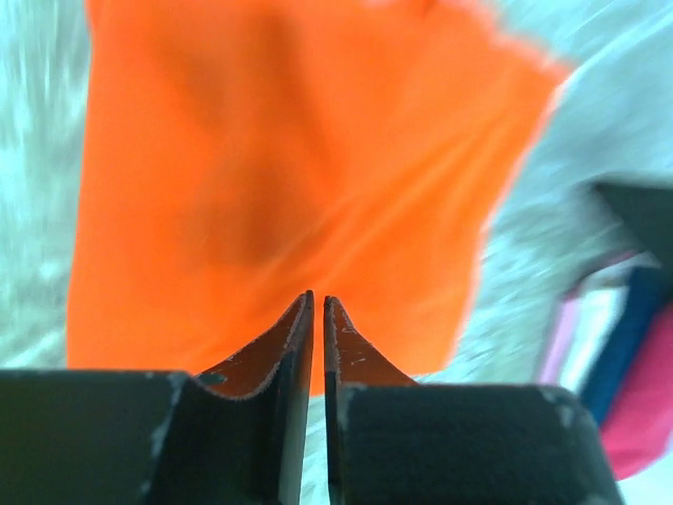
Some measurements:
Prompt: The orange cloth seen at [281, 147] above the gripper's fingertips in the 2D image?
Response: Yes.

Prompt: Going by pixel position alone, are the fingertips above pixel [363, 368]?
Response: Yes.

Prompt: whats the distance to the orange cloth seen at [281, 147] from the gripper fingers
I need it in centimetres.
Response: 7.8 cm, roughly.

